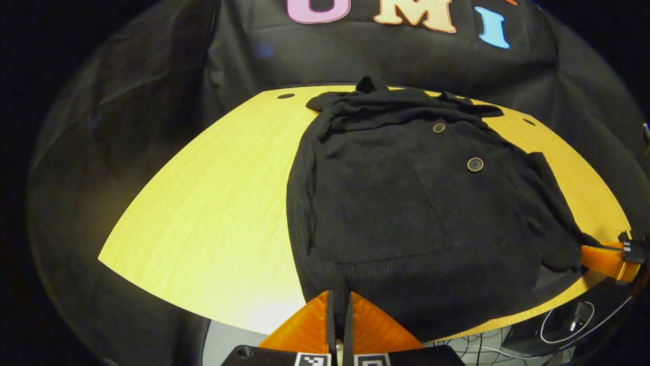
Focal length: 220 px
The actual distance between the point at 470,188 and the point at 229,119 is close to 50.5cm.
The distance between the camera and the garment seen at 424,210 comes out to 17.4cm.
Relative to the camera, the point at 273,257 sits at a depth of 16.0cm.
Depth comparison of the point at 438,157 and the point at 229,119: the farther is the point at 229,119.
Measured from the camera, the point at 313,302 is 10.6cm away.
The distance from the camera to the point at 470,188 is 18.7cm.
